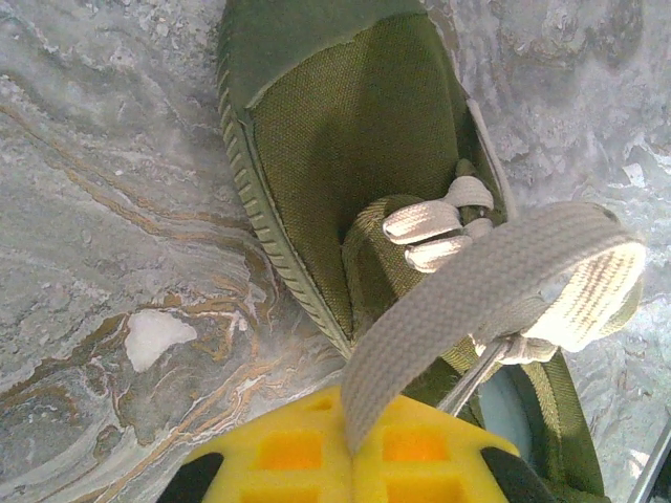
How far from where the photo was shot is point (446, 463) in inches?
2.34

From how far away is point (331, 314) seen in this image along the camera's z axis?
0.433 feet

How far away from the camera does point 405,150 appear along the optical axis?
0.459 feet

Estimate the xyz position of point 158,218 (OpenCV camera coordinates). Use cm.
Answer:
(-6.0, -1.1, 13.5)

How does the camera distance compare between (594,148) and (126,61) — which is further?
(594,148)

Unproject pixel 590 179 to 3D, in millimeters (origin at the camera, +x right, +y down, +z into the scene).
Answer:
(176, -51, 287)

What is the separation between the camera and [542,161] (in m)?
0.256

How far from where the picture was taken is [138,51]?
0.437 ft

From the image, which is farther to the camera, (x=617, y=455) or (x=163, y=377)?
(x=617, y=455)

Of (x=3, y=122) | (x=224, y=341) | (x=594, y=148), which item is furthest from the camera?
(x=594, y=148)

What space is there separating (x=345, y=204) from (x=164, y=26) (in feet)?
0.283

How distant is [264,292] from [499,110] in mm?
173

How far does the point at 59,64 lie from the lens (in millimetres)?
121

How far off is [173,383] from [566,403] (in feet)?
0.484

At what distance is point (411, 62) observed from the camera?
144 millimetres

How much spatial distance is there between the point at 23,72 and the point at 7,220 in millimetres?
43

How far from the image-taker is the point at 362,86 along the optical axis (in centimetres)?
13.7
